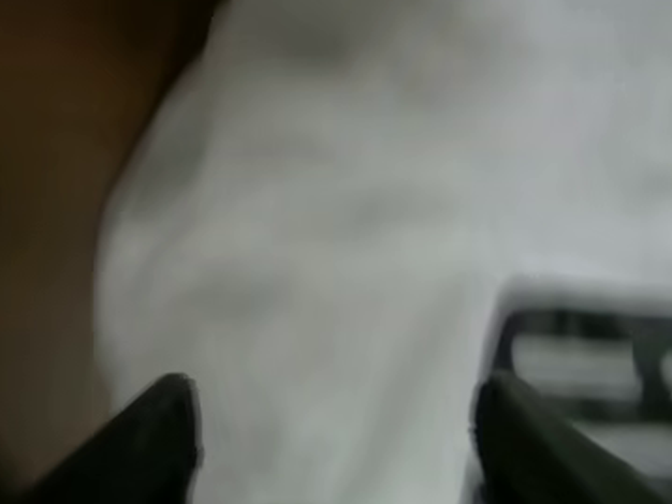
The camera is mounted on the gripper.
Lining up with the white garment at pixel (x=560, y=74) — what's the left/right and up/down move for the gripper?
Answer: 0.065 meters to the right, 0.025 meters up
What advance is still needed to bring the fingertips level with the white garment at pixel (x=560, y=74)?
Answer: 0.101 meters
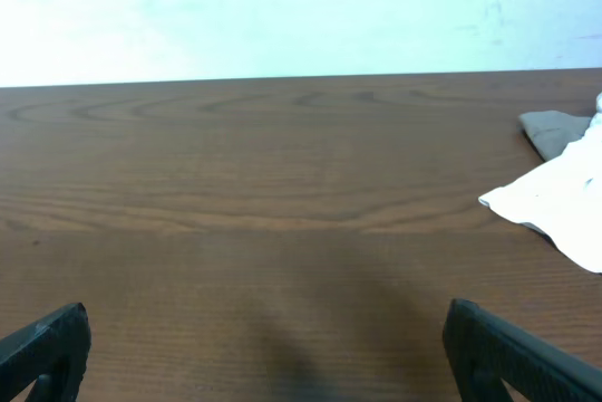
What advance is still needed to bring the fingertips level with the white garment at pixel (x=562, y=200)?
Answer: 0.214 meters
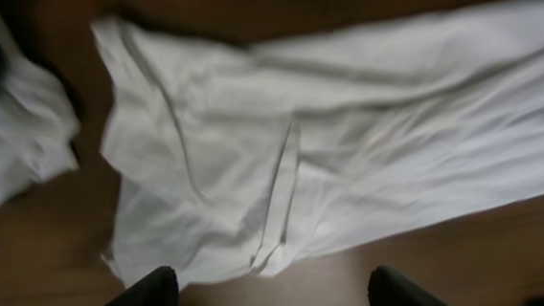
What advance is still needed to bring the fingertips level with the white garment at pixel (x=301, y=146)?
Answer: 0.198 meters
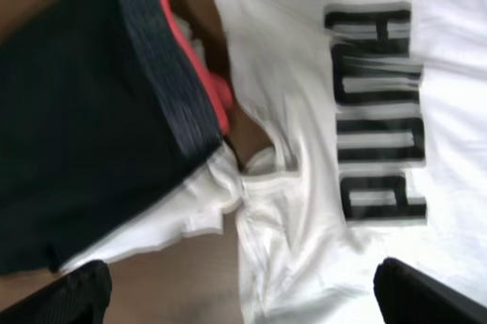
What advance is still needed to bring the fingertips level with the black cloth at pixel (x=65, y=159)?
Answer: 0.132 meters
